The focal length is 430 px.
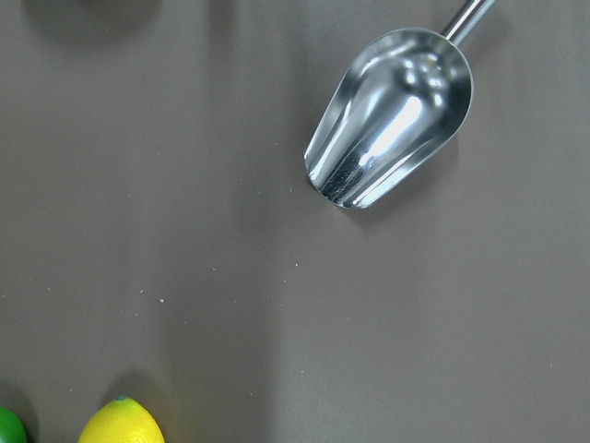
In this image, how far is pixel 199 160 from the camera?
14.64 inches

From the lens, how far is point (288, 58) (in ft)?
1.233

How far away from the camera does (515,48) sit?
0.363 m

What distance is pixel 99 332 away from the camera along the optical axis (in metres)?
0.364

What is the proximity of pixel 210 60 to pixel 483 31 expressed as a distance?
0.239m

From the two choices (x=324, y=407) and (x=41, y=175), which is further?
(x=41, y=175)

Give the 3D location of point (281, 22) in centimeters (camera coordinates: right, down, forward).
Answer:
(-1.3, -17.6, 37.9)

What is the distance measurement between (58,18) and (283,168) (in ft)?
0.833

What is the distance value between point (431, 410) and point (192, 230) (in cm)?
24.6

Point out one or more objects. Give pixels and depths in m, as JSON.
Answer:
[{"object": "metal scoop", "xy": [392, 115], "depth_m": 0.340}]

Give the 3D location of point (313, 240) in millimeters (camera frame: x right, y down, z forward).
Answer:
(15, 17, 359)

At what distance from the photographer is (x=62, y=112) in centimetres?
38.4

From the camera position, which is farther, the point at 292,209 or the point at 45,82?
the point at 45,82

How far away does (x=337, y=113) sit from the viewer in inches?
13.38

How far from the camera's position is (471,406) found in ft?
1.114

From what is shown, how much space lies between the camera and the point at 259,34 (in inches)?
14.93

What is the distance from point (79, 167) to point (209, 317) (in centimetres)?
17.6
